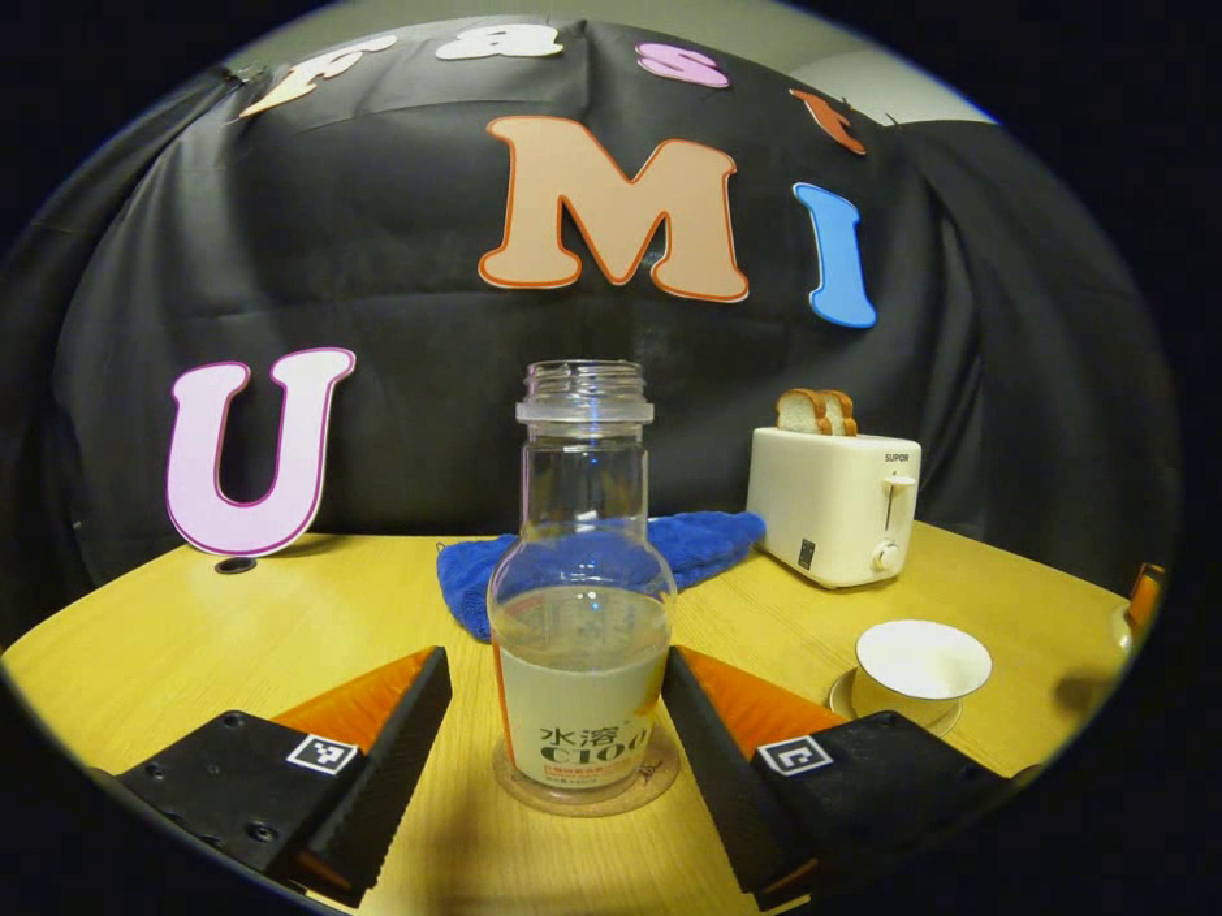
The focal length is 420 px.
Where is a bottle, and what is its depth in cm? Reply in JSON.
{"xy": [581, 590], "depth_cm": 10.6}
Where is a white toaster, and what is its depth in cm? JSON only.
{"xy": [836, 483], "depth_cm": 30.7}
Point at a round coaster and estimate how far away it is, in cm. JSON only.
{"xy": [661, 763], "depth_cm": 13.6}
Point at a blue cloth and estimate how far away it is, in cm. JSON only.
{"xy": [702, 541], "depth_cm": 37.5}
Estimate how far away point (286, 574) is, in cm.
35.1
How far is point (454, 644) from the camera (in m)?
0.260
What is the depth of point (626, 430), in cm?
10.8
